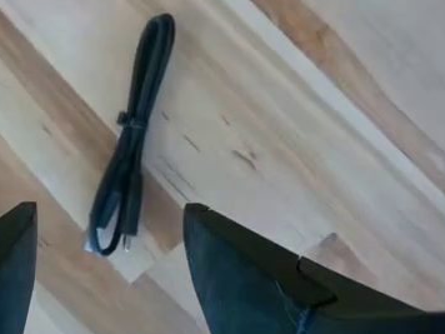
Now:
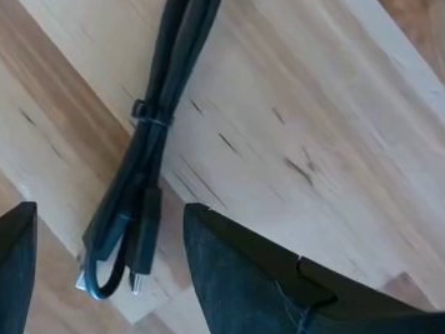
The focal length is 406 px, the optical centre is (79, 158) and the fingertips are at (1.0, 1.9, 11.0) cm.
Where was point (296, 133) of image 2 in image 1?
[239, 131]
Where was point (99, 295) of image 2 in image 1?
[102, 254]
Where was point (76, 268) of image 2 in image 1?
[84, 239]
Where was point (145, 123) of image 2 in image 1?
[127, 128]
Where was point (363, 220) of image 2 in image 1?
[296, 193]
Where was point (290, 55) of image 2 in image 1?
[229, 77]
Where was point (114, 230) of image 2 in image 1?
[108, 204]
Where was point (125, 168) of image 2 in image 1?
[115, 160]
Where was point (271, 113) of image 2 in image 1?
[220, 118]
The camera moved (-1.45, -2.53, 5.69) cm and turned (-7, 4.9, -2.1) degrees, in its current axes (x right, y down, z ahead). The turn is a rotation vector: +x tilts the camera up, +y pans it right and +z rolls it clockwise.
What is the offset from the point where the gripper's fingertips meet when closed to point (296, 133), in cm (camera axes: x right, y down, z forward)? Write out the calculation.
Match in image 1: (239, 131)
Lens distortion: small
With the camera's turn undone = (239, 131) rotated by (7, -4.9, 2.1) degrees = (204, 87)
Parallax in x = 204 - 296 = -92 px
Pixels from centre = 204 - 79 = 125 px
Depth = (focal length · move right - pixels from centre · move ahead) / parallax = (406 · (-1.45) - 125 · 5.69) / (-92) = (-588.7 - 711.25) / (-92) = -1299.95 / (-92) = 14.1 cm
Right of the camera = (x - centre x) · depth / focal length = (296 - 79) · 14.1 / 406 = 7.5 cm
Down from the camera = (y - centre y) · depth / focal length = (133 - 158) · 14.1 / 406 = -0.9 cm
From the fingertips = (right, down, depth) - fingertips = (7.5, -0.9, 14.1) - (1.0, 1.9, 11.0) = (6.5, -2.8, 3.1) cm
Is that point where the fingertips would close? no
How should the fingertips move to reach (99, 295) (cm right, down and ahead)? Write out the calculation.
Match in image 1: (102, 254)
Lens distortion: small
With the camera's turn undone = (102, 254) rotated by (7, -4.9, 2.1) degrees = (65, 203)
Parallax in y = 203 - 295 = -92 px
Pixels from centre = 203 - 158 = 45 px
Depth = (focal length · move down - pixels from centre · move ahead) / parallax = (406 · (-2.53) - 45 · 5.69) / (-92) = (-1027.18 - 256.05) / (-92) = -1283.23 / (-92) = 13.9 cm
Right of the camera = (x - centre x) · depth / focal length = (99 - 79) · 13.9 / 406 = 0.7 cm
Down from the camera = (y - centre y) · depth / focal length = (295 - 158) · 13.9 / 406 = 4.7 cm
From the fingertips = (right, down, depth) - fingertips = (0.7, 4.7, 13.9) - (1.0, 1.9, 11.0) = (-0.3, 2.8, 2.9) cm
Is that point where the fingertips would close? no
